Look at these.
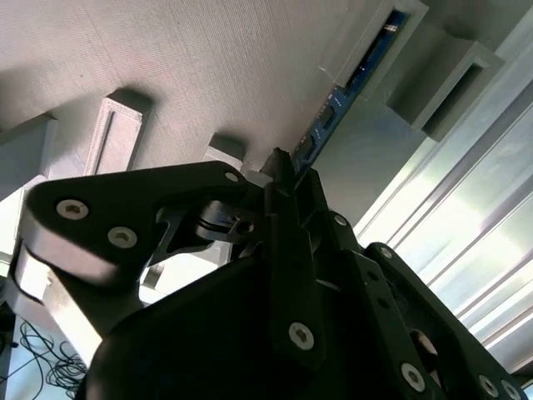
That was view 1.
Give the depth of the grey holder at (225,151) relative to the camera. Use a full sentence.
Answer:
In this image, the depth of the grey holder at (225,151) is roughly 14.8 centimeters.
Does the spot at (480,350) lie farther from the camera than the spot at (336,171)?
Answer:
no
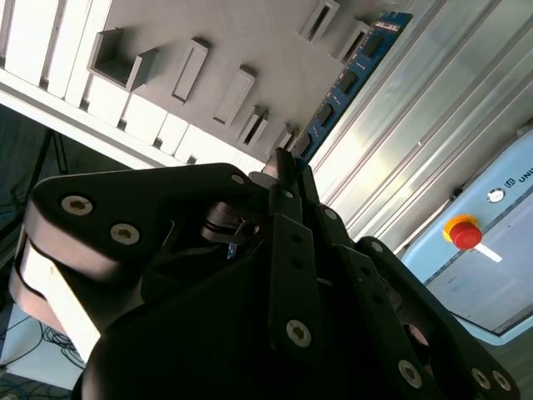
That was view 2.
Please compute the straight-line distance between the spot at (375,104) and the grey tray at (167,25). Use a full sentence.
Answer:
The straight-line distance between the spot at (375,104) and the grey tray at (167,25) is 20.6 centimeters.
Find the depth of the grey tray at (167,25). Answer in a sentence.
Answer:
The distance between the camera and the grey tray at (167,25) comes out to 28.4 centimeters.
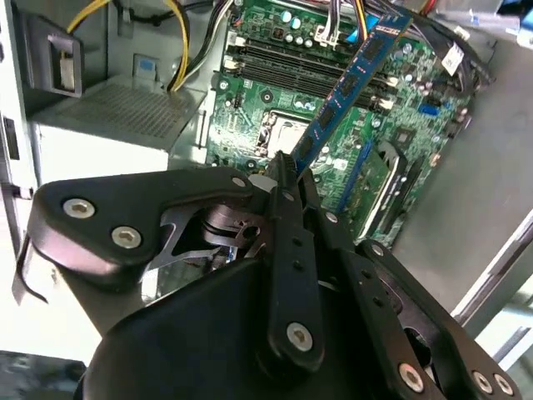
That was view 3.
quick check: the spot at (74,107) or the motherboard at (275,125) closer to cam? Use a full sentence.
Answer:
Weighing the spot at (74,107) against the motherboard at (275,125) for camera distance, the nearer is the spot at (74,107).
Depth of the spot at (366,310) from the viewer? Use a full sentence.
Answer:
From the viewpoint of this photo, the spot at (366,310) is 8.1 centimeters away.
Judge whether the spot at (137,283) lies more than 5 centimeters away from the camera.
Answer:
yes
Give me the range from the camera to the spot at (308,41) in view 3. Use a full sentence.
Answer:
The spot at (308,41) in view 3 appears at a camera distance of 28.5 centimeters.
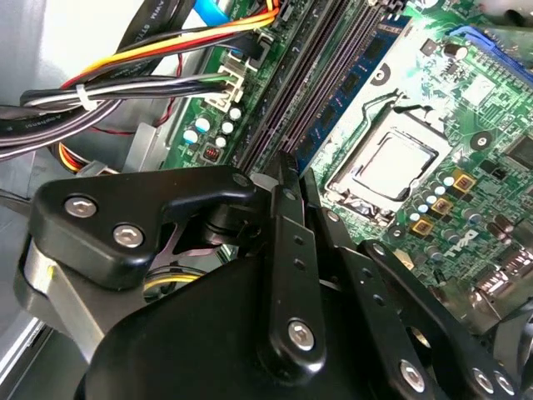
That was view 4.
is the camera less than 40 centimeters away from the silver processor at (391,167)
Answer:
yes
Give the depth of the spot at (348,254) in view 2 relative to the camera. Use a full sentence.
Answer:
The range from the camera to the spot at (348,254) in view 2 is 10.2 centimeters.
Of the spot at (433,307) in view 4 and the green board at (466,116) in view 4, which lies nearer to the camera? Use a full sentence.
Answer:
The spot at (433,307) in view 4 and the green board at (466,116) in view 4 differ in depth, and the closer of them is the spot at (433,307) in view 4.
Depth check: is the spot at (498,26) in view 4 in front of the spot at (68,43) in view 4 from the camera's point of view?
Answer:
yes
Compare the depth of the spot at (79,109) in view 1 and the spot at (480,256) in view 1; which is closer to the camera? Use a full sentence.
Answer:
Looking at the spot at (79,109) in view 1 and the spot at (480,256) in view 1, what sits nearer the lens is the spot at (79,109) in view 1.
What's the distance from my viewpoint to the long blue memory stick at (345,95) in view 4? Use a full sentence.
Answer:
The camera sees the long blue memory stick at (345,95) in view 4 at a depth of 15.9 centimeters.
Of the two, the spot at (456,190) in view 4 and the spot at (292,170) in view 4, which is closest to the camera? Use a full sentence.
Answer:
Between the spot at (456,190) in view 4 and the spot at (292,170) in view 4, the one more in the foreground is the spot at (292,170) in view 4.
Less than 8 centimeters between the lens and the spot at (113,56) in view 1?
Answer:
no
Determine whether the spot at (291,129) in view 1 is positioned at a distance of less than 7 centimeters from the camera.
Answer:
no
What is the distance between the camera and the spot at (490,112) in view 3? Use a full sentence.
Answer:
Measured from the camera, the spot at (490,112) in view 3 is 29.2 centimeters away.
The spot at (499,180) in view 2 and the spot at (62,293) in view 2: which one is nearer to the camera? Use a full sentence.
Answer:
Of the spot at (499,180) in view 2 and the spot at (62,293) in view 2, the lower depth value goes to the spot at (62,293) in view 2.
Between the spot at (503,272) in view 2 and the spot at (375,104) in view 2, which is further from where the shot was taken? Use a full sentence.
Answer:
Depth comparison of the spot at (375,104) in view 2 and the spot at (503,272) in view 2: the farther is the spot at (503,272) in view 2.
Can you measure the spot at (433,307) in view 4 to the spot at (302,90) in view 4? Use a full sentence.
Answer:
The distance of the spot at (433,307) in view 4 from the spot at (302,90) in view 4 is about 11.8 centimeters.
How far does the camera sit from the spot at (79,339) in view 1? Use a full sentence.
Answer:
The spot at (79,339) in view 1 has a depth from the camera of 6.5 centimeters.
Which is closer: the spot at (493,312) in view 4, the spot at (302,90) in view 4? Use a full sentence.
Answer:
Of the two, the spot at (493,312) in view 4 and the spot at (302,90) in view 4, the one nearest the camera is the spot at (302,90) in view 4.
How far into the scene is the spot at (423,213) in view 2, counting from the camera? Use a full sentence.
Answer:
Measured from the camera, the spot at (423,213) in view 2 is 38.9 centimeters away.
